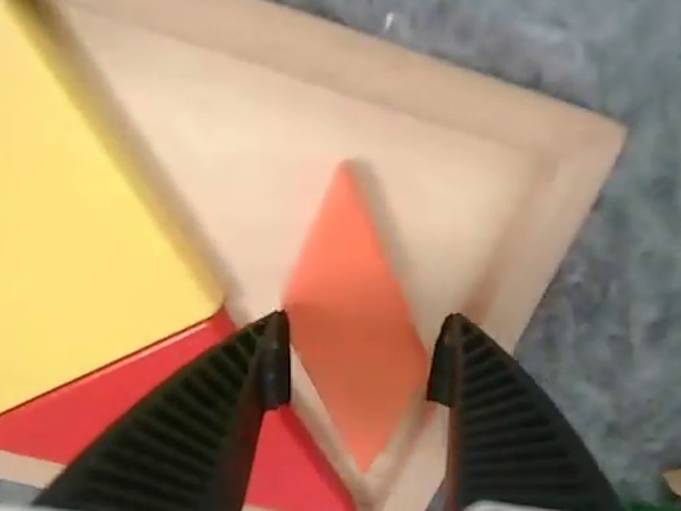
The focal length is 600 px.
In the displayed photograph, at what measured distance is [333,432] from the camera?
0.541ft

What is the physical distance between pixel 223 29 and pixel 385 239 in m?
0.058

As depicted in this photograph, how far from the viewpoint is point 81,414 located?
5.92 inches

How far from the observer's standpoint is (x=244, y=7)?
0.112 meters

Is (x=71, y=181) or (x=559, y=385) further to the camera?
(x=559, y=385)

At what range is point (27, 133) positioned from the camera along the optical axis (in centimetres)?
11.8

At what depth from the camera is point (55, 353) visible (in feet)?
0.466

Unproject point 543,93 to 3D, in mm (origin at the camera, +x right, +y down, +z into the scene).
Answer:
(42, -34, 127)

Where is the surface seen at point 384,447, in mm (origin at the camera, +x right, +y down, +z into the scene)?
(12, 52, 167)

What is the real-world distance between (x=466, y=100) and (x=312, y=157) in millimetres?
34

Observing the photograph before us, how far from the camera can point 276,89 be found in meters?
0.123

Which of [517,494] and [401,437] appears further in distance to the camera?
[401,437]

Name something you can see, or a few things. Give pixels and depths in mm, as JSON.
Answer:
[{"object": "yellow triangle", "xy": [59, 224], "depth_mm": 128}, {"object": "red triangle", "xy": [93, 405], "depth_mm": 149}]

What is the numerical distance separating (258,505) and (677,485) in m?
0.114

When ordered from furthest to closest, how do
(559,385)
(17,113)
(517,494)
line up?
1. (559,385)
2. (17,113)
3. (517,494)

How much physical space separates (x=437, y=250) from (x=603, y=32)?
57 mm

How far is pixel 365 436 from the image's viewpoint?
164 mm

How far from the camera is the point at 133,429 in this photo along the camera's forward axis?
0.093m
